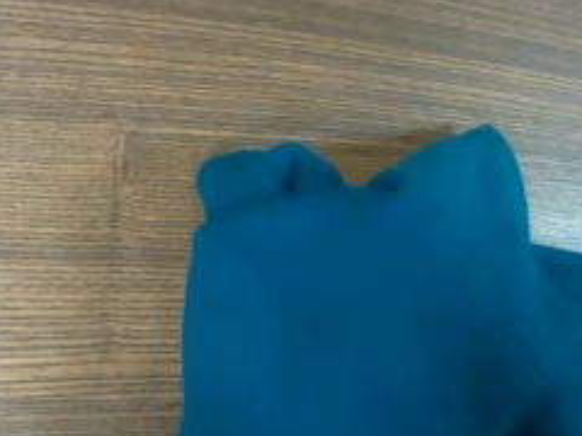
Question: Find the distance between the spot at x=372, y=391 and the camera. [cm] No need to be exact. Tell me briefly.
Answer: Roughly 29 centimeters from the viewpoint.

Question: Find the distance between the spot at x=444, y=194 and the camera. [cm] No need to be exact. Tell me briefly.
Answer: Roughly 30 centimeters from the viewpoint.

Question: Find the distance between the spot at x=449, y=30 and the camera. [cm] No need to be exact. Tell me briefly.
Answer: Roughly 36 centimeters from the viewpoint.

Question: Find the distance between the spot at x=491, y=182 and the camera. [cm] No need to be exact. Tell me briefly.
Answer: Roughly 31 centimeters from the viewpoint.

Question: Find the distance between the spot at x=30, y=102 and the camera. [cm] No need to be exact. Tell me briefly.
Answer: Roughly 29 centimeters from the viewpoint.

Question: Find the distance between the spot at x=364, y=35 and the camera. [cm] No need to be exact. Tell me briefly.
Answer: Roughly 34 centimeters from the viewpoint.

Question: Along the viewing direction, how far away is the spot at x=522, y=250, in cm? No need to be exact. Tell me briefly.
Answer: 32 centimeters, roughly.

